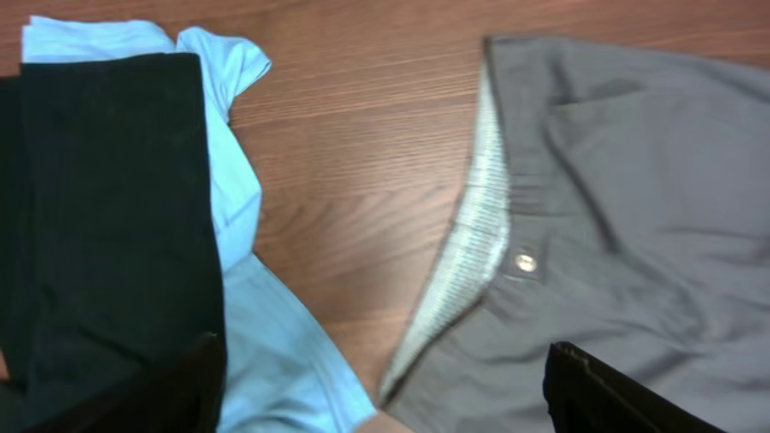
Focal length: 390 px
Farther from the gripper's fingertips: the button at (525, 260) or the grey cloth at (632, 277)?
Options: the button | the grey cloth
the grey cloth
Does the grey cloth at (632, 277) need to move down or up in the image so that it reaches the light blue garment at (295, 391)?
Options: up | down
down
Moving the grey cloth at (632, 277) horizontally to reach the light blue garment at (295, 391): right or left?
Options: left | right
left
